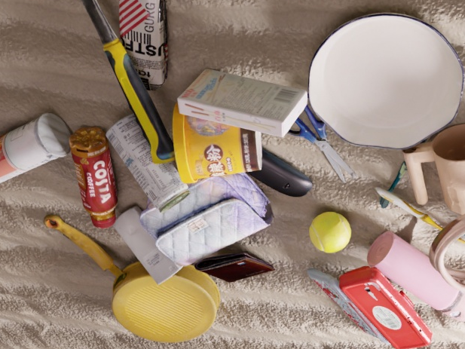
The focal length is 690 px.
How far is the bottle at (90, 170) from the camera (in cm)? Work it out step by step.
Edges: (85, 125), (107, 228)
True span ≈ 16.7 cm
Span in the image = √((107 - 85)² + (228 - 125)²) = 105 px
Depth = focal length · true span / span in the image = 690 · 16.7 / 105 = 109.7 cm
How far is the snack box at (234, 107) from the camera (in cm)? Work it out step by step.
Edges: (185, 90), (300, 115)
True span ≈ 15.8 cm
Span in the image = √((300 - 185)² + (115 - 90)²) = 118 px
Depth = focal length · true span / span in the image = 690 · 15.8 / 118 = 92.4 cm
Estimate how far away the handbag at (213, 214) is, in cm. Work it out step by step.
Edges: (156, 243), (262, 190)
True span ≈ 19.0 cm
Span in the image = √((262 - 156)² + (243 - 190)²) = 119 px
Depth = focal length · true span / span in the image = 690 · 19.0 / 119 = 110.2 cm
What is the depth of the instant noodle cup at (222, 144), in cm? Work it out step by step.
Edges: (173, 145), (261, 145)
True span ≈ 12.7 cm
Span in the image = 261 - 173 = 88 px
Depth = focal length · true span / span in the image = 690 · 12.7 / 88 = 99.6 cm
